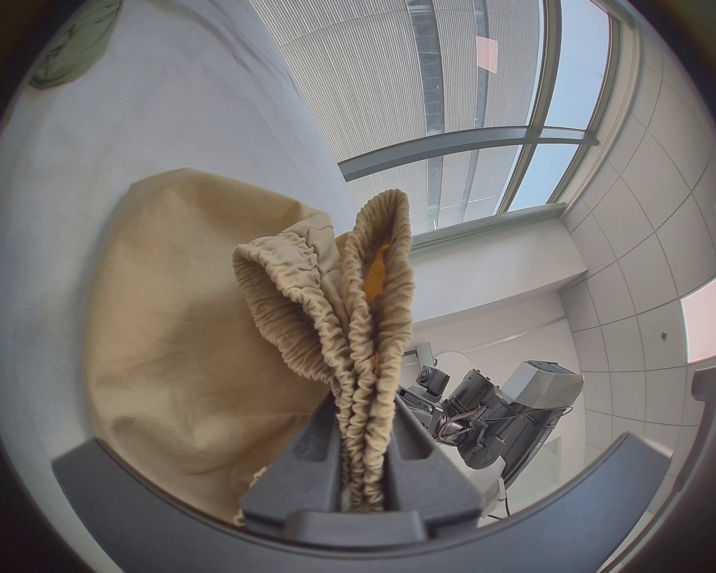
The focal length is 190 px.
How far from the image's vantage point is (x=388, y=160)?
45.58 inches

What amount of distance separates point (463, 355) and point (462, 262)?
122.6 cm

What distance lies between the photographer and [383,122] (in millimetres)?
1001

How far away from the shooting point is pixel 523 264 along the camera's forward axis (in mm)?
1691

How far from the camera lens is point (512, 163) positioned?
1.254 metres

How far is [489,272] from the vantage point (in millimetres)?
1773

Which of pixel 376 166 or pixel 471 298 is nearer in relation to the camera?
pixel 376 166

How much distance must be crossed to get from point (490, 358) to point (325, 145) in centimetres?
281.0

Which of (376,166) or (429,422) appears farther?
(376,166)

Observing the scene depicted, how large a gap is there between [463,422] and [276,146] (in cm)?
60.7

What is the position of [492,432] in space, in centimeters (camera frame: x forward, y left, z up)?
(21.3, -20.5, -22.3)

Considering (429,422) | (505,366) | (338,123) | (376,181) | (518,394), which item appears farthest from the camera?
(505,366)

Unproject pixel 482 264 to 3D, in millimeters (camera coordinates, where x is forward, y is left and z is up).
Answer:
(1809, -1305, 237)

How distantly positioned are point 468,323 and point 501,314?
1.641 ft

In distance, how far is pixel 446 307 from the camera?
183.0cm

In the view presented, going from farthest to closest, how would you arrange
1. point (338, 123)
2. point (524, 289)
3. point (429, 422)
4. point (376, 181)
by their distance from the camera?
point (524, 289) → point (376, 181) → point (338, 123) → point (429, 422)

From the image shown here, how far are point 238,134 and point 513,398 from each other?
0.578 m

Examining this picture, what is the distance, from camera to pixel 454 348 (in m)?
2.248

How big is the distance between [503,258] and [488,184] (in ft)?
2.599

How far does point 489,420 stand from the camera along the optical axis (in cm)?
22.3

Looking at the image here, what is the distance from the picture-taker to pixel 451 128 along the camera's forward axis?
1048mm

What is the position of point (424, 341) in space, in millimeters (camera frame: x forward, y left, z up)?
(2307, -841, -687)
